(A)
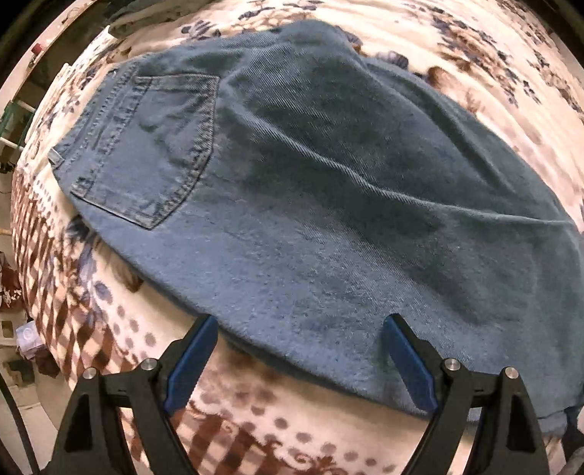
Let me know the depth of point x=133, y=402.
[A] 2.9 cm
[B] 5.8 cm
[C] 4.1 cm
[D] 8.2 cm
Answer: [C] 4.1 cm
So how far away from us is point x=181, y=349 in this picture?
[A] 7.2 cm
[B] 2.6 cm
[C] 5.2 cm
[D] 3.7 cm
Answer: [A] 7.2 cm
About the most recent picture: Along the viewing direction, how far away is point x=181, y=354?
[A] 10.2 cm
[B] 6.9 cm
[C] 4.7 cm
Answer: [B] 6.9 cm
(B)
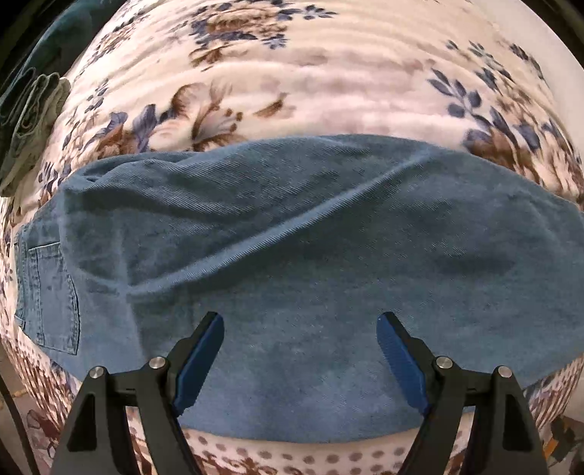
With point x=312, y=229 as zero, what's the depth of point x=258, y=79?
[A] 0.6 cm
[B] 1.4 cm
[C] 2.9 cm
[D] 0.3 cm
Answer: [C] 2.9 cm
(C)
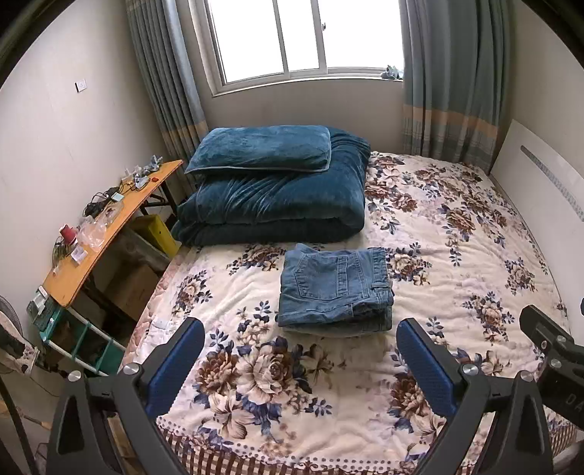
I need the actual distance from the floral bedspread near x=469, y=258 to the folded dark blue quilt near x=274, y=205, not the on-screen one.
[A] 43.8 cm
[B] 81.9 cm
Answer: [B] 81.9 cm
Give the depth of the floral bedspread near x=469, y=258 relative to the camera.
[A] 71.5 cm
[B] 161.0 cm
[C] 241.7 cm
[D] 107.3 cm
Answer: [A] 71.5 cm
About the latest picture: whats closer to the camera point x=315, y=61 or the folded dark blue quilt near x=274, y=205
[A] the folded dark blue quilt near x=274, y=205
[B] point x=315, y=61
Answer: [A] the folded dark blue quilt near x=274, y=205
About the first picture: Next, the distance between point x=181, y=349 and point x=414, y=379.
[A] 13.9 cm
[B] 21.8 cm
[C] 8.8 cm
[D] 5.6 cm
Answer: [C] 8.8 cm
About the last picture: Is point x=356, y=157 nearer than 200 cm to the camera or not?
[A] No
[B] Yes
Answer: [B] Yes
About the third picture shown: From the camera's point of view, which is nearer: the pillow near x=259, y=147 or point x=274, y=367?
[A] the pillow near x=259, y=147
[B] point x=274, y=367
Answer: [B] point x=274, y=367
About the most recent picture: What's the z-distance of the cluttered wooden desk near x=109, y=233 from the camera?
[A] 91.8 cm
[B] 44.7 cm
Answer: [A] 91.8 cm
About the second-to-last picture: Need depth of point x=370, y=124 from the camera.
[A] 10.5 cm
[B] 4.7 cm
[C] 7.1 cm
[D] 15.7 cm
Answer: [D] 15.7 cm
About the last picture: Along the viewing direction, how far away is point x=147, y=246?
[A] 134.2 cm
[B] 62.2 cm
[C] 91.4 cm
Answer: [A] 134.2 cm
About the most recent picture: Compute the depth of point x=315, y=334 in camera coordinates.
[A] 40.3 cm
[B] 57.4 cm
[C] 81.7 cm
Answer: [B] 57.4 cm
